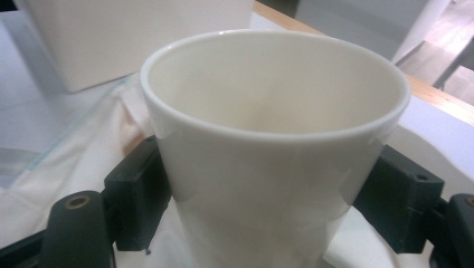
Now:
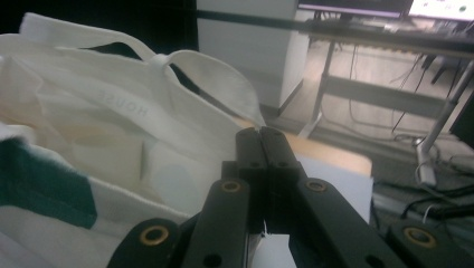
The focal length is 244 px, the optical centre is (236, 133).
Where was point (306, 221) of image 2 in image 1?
on the gripper
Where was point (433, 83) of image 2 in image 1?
out of view
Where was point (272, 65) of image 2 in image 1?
[401, 11]
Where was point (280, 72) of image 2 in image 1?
[408, 22]
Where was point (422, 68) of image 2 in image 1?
out of view
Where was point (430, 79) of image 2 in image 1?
out of view
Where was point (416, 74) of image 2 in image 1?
out of view
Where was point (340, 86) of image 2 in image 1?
out of view
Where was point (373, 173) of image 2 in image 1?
out of view
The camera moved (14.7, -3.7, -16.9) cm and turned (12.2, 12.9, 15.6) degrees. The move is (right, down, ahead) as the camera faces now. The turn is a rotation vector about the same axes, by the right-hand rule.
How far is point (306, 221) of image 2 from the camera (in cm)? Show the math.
Same point in image 1: it moves with the camera, so can't triangulate
Depth ≈ 6.4 cm
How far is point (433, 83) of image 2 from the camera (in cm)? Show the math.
Same point in image 1: out of view, so can't triangulate
Depth ≈ 264.1 cm
